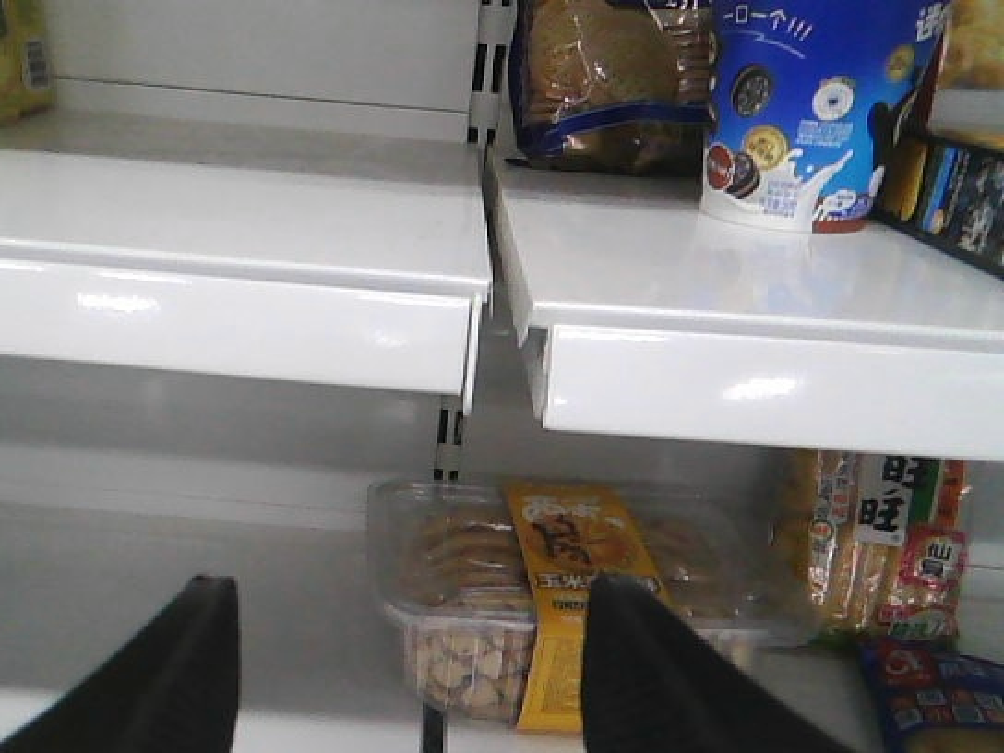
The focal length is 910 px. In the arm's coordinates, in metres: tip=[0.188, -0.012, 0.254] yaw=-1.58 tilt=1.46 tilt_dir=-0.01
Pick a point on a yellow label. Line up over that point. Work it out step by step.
Yellow label: at (574, 530)
Spot straight below the gripper: below the picture
Error right in the picture ≈ 0.120 m
Error up in the picture ≈ 0.356 m
Picture right, in the arm's axes = (cos(yaw), sin(yaw)) = (cos(-1.58), sin(-1.58)) = (-0.009, -1.000)
Picture up, in the arm's axes = (-sin(yaw), cos(yaw)) = (1.000, -0.009)
Move = error right * picture right + error up * picture up = 0.120 * (-0.009, -1.000) + 0.356 * (1.000, -0.009) = (0.355, -0.123) m
Target = tip + move = (0.188, -0.012) + (0.355, -0.123) = (0.543, -0.135) m
Length of the move = sqrt(0.355^2 + (-0.123)^2) = 0.376 m
Lined up before moving (within 0.02 m)? 0.376 >= 0.02, so no
